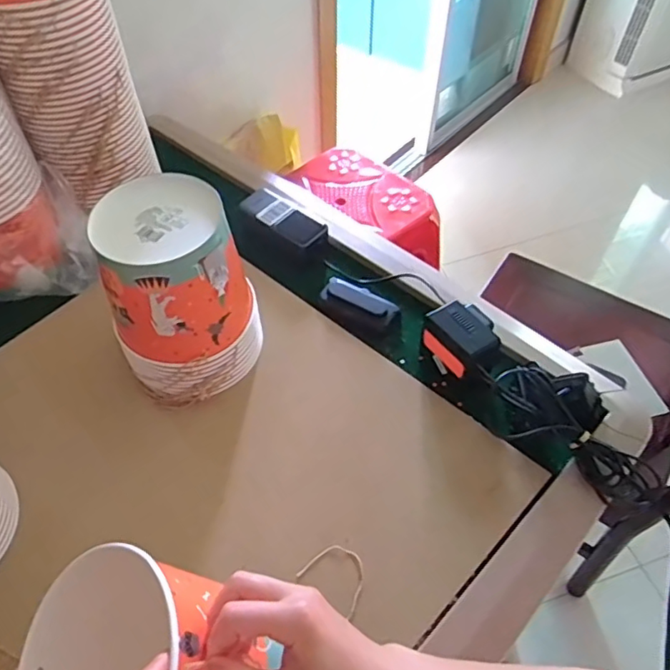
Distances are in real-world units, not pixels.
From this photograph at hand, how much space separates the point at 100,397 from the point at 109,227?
15.39 inches

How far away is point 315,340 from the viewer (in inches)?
27.32

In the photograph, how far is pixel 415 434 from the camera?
2.054 ft

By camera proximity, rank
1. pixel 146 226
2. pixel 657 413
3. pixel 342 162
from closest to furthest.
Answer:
pixel 146 226 → pixel 657 413 → pixel 342 162

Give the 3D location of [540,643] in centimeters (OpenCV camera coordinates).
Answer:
(43.0, 64.9, 115.0)

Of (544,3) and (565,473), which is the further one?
(544,3)

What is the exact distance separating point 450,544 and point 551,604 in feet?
2.736

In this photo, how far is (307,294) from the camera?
73.4cm

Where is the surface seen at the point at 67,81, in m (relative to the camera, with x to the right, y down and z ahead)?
(-0.316, -0.295, 0.668)

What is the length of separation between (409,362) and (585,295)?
2.151ft

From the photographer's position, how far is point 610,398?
0.640 meters

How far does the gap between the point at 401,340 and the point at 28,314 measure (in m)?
0.540

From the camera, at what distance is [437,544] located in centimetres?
55.1

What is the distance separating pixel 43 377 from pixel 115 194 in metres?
0.388

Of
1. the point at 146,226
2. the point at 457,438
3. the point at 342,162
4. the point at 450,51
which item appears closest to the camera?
the point at 146,226

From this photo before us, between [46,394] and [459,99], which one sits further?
[459,99]

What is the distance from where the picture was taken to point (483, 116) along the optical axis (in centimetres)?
259.2

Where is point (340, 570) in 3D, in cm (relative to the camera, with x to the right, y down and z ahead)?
(0.5, 22.8, 52.1)

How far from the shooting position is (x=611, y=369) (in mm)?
1074

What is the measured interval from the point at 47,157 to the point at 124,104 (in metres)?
0.122

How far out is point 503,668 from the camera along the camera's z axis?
38.3cm

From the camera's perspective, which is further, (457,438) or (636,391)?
(636,391)

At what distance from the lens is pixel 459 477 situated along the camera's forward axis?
1.964ft
